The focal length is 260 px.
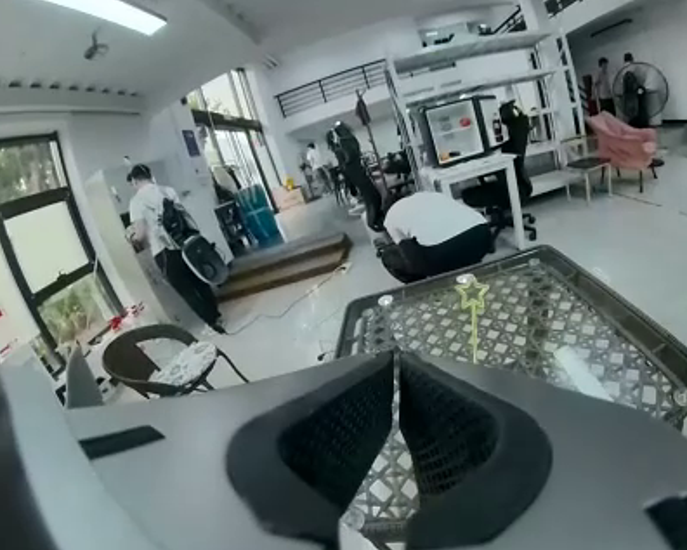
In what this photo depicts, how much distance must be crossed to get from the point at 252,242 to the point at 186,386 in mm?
3624

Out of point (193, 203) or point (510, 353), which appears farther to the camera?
point (193, 203)

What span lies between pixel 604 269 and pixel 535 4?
3.170 m

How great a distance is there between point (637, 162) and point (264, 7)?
13.583 feet

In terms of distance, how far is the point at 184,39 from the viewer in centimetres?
190.6

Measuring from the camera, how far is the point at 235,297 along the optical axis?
298.2 cm

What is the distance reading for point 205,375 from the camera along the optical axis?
3.882 ft

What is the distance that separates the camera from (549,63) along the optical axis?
1785 millimetres

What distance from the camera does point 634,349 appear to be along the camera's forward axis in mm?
275

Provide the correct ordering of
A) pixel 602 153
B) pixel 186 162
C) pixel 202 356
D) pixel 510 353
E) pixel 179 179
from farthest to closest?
pixel 186 162 > pixel 179 179 > pixel 602 153 > pixel 202 356 > pixel 510 353

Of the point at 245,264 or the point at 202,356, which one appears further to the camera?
the point at 245,264

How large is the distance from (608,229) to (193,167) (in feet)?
17.382

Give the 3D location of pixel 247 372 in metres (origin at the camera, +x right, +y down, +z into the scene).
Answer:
(-0.656, 0.658, 1.779)

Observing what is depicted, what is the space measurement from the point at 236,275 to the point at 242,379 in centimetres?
197.1

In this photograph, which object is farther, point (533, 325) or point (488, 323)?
point (488, 323)

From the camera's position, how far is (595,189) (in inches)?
74.36

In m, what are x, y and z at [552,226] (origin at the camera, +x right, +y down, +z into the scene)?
(1.743, -0.359, 1.744)

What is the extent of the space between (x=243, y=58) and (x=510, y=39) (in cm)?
302.8

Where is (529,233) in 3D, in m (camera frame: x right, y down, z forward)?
(1.500, -0.299, 1.770)

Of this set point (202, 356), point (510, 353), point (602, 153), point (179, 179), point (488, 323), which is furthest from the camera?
point (179, 179)

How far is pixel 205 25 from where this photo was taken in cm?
180.2

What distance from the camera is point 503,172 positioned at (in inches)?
63.97

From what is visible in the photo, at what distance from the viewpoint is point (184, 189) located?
3256 mm
